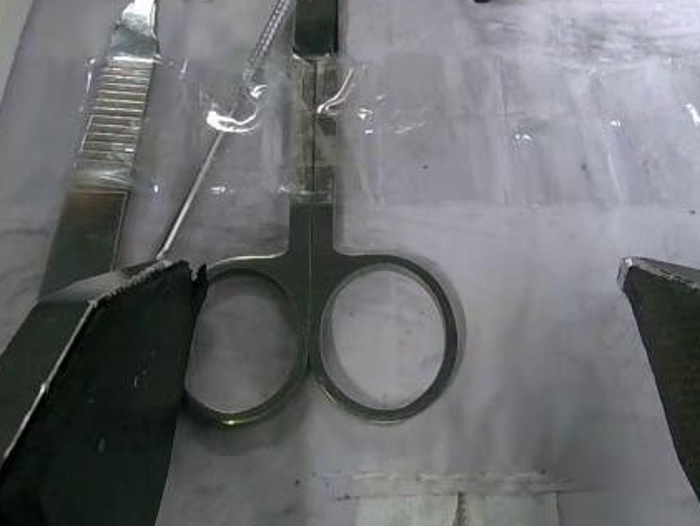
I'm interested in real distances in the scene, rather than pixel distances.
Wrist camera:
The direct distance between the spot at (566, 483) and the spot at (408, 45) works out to 9 centimetres.
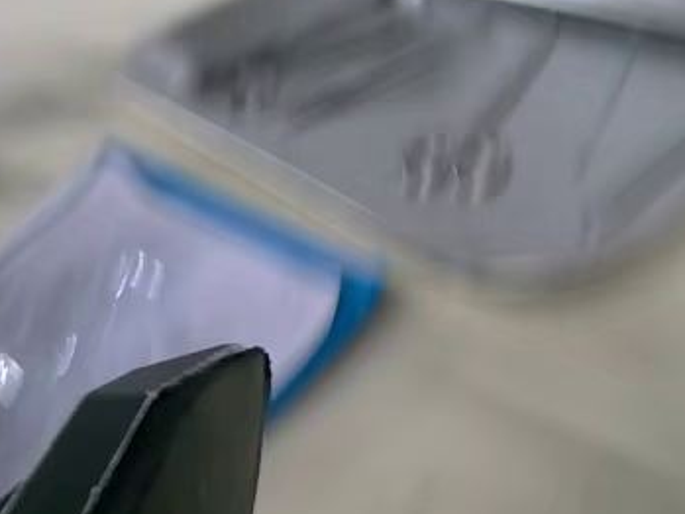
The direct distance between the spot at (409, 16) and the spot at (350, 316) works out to 25 centimetres.
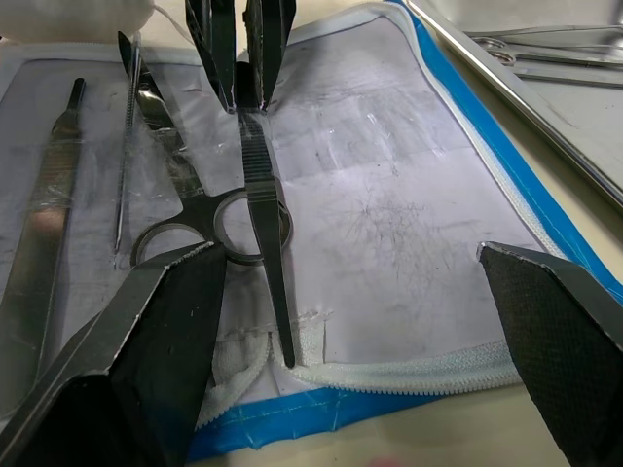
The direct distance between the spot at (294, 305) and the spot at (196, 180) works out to 5 centimetres.
